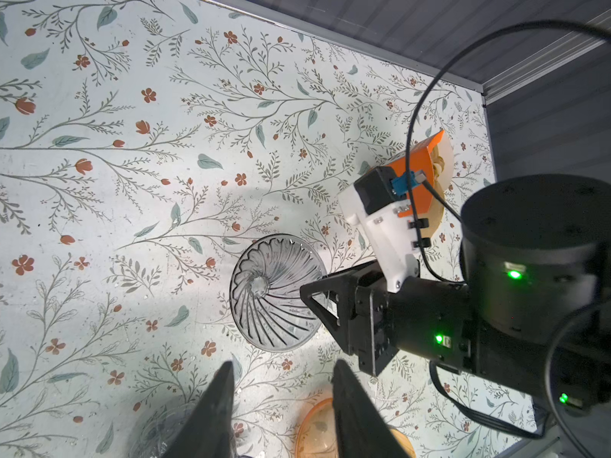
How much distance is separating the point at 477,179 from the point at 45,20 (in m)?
0.75

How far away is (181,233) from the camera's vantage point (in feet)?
0.97

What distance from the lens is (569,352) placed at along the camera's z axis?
147mm

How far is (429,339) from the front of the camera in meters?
0.19

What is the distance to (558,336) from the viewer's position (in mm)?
133

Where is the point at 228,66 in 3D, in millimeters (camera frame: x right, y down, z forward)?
(-109, -212, 351)

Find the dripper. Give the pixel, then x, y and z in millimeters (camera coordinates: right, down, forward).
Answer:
(270,292), at (-45, 75, 319)

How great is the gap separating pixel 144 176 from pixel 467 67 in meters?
0.72

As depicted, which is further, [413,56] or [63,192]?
[413,56]

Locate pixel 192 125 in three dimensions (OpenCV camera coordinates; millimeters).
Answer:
(-145, -123, 317)

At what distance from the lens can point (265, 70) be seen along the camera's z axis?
37.9 cm

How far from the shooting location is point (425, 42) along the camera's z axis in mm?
545

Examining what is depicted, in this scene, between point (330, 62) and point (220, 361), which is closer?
point (220, 361)

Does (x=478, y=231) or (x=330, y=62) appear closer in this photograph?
(x=478, y=231)

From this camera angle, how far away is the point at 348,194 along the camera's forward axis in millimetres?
223

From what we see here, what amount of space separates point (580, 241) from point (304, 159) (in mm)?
319

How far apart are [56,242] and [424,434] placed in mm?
568

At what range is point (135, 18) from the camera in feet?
0.98
